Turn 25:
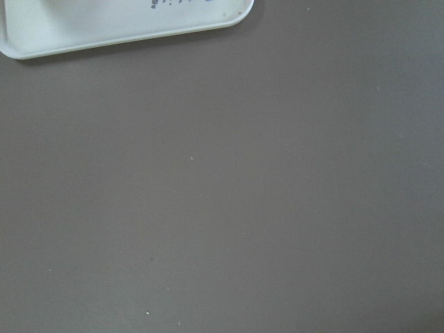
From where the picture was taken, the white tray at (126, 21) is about 36.5 cm away.
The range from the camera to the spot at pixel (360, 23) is 33.8 cm.
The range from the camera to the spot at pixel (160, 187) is 36.3 cm.
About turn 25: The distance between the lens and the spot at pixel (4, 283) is 38.5 cm.
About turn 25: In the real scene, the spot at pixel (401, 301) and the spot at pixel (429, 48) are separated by 26.2 cm, point to point.
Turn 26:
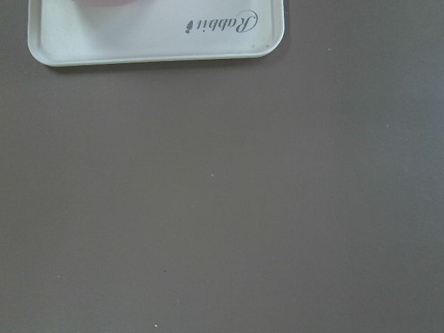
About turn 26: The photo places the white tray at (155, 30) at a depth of 39.0 cm.
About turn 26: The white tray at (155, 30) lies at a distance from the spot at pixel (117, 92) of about 8.7 cm.
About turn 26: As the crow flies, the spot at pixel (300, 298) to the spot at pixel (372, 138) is 19.9 cm.
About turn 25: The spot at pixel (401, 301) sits 33.2 cm from the camera.
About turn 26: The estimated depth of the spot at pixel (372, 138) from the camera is 37.1 cm.
